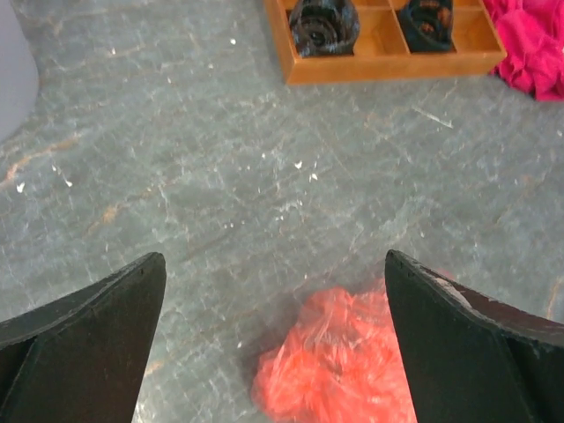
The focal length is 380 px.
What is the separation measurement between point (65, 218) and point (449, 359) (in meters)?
0.412

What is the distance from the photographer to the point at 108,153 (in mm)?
435

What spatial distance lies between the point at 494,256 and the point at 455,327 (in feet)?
1.588

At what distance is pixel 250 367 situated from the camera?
39.5 cm

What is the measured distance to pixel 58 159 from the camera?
420 millimetres

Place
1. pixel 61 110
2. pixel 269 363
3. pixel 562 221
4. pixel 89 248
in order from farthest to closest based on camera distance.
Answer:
pixel 562 221, pixel 61 110, pixel 89 248, pixel 269 363

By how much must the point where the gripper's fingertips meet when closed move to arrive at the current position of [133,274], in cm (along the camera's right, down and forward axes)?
(-4.2, 0.0, -3.3)

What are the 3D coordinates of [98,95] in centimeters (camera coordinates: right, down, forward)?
(-22.2, -14.0, 45.6)

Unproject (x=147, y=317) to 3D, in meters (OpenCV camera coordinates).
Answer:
(-0.045, 0.035, 0.126)

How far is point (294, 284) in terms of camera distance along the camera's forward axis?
0.434 meters

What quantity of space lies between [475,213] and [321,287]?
0.821 feet

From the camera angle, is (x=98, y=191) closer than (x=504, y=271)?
Yes

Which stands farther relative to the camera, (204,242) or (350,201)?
(350,201)

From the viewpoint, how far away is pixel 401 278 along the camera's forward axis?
12.8 cm

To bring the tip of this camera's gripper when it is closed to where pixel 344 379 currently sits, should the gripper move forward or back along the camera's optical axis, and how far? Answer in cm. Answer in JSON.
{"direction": "forward", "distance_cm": 20.6}

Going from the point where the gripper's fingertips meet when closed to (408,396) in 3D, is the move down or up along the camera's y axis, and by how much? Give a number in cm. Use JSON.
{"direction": "down", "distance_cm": 15.1}

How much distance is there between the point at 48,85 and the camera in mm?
446

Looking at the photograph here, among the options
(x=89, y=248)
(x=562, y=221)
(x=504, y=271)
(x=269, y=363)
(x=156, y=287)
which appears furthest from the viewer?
(x=562, y=221)

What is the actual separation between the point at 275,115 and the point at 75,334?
17.68 inches

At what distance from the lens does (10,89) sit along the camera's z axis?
38.3 centimetres

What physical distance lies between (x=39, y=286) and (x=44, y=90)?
0.232 meters

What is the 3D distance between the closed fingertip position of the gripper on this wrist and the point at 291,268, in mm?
294

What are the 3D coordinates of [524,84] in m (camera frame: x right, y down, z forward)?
(0.387, -0.203, 0.606)

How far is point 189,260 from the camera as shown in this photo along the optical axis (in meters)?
0.417

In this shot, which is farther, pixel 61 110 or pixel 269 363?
pixel 61 110

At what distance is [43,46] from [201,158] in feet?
0.789

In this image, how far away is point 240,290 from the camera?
1.372ft
